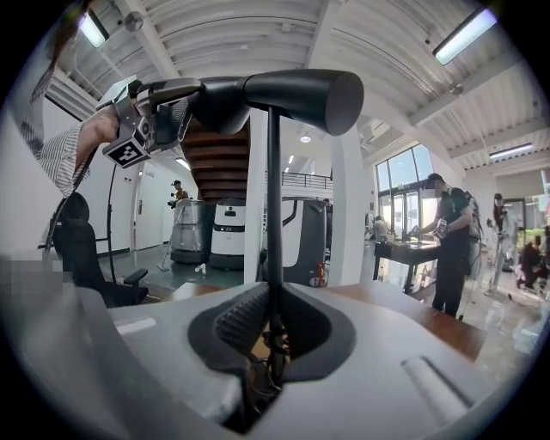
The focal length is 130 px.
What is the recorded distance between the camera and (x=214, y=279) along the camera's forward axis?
1.587 meters

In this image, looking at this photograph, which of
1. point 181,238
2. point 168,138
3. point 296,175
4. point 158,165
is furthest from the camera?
point 296,175

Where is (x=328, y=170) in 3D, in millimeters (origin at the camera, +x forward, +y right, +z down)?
(6644, 2953, -2736)

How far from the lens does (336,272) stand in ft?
3.613

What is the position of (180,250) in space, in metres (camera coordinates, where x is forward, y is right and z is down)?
(1.944, -1.648, 0.535)

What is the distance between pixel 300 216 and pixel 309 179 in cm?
607.6

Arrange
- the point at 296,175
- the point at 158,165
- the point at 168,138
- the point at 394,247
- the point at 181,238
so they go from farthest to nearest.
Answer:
the point at 296,175, the point at 158,165, the point at 181,238, the point at 394,247, the point at 168,138

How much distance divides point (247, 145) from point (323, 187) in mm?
5752

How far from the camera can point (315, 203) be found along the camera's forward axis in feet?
4.811

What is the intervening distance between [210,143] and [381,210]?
27.259 feet

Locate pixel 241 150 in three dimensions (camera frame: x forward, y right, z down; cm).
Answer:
(214.6, -62.1, -125.1)

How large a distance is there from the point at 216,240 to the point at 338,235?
5.419ft

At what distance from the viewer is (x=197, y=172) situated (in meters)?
2.496

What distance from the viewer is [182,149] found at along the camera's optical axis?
6.358 feet

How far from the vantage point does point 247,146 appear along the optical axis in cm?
210.7

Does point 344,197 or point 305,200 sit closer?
point 344,197

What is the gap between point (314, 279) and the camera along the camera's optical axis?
4.631 feet

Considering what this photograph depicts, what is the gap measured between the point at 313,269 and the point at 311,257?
146 millimetres

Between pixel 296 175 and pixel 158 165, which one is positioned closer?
pixel 158 165

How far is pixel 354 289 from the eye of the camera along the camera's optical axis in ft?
1.807

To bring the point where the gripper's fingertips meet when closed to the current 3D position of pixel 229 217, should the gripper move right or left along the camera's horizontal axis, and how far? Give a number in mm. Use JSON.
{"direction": "left", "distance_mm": 677}

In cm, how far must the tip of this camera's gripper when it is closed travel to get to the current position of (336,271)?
122.7

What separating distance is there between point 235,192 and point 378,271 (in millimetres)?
3028

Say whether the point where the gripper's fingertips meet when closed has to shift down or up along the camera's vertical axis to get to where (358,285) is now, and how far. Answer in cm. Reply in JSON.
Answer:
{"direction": "down", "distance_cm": 30.0}

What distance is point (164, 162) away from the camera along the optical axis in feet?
9.461

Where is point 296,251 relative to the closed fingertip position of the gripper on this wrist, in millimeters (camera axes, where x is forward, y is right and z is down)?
(1344, 253, 308)

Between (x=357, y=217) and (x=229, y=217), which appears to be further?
(x=229, y=217)
